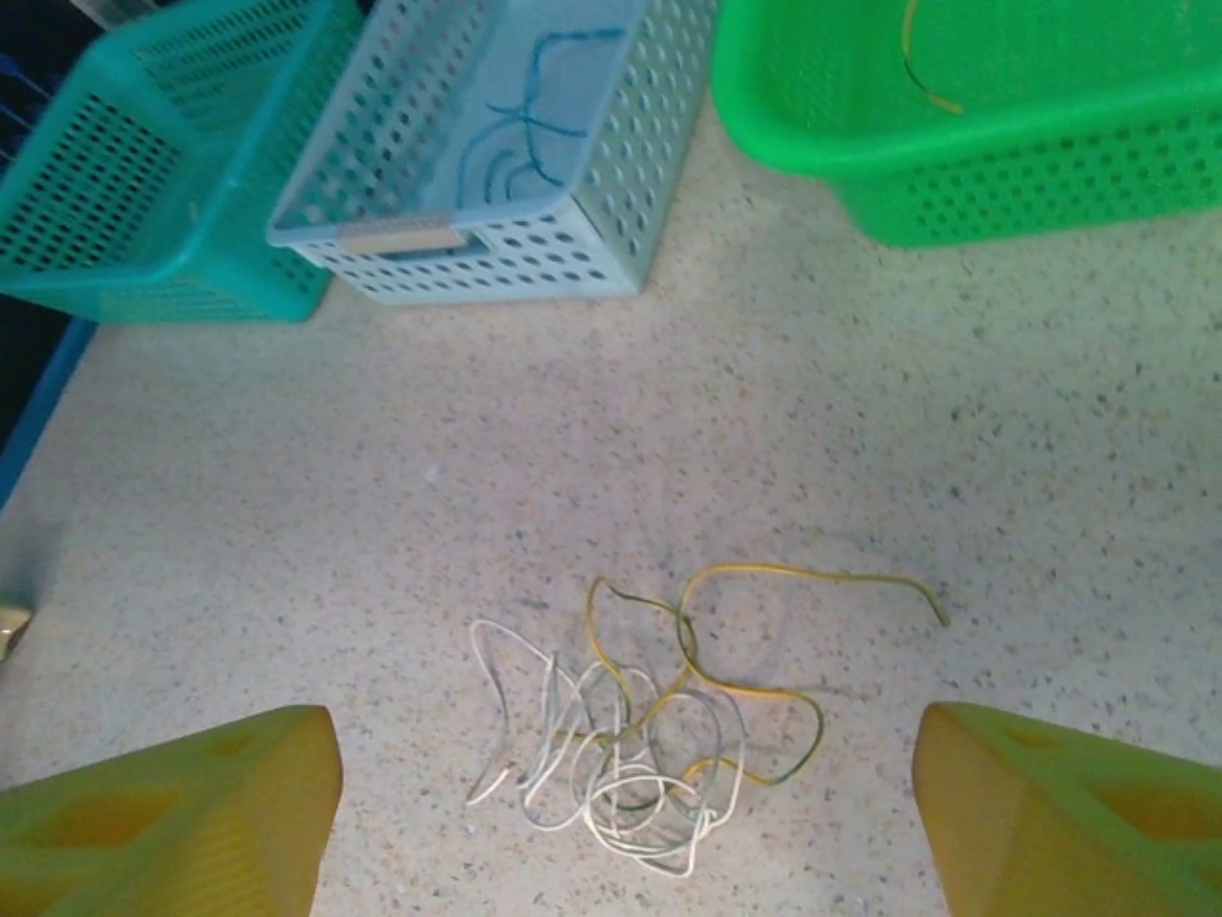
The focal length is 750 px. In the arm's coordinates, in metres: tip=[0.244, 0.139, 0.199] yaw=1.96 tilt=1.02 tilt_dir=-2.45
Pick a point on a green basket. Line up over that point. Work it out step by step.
Green basket: pixel (1089, 123)
Going straight down, the gripper lands at: (880, 813)
Offset right in the picture ≈ 0.100 m
Offset up in the picture ≈ 0.165 m
Picture right, in the arm's axes = (cos(yaw), sin(yaw)) = (cos(1.96), sin(1.96)) = (-0.379, 0.925)
Picture up, in the arm's axes = (-sin(yaw), cos(yaw)) = (-0.925, -0.379)
Move = offset right * picture right + offset up * picture up = 0.100 * (-0.379, 0.925) + 0.165 * (-0.925, -0.379) = (-0.191, 0.030) m
Goal = tip + move = (0.244, 0.139) + (-0.191, 0.030) = (0.053, 0.169) m
Distance to move = sqrt((-0.191)^2 + 0.030^2) = 0.193 m
Lined up already (within 0.02 m)? 0.193 >= 0.02, so no
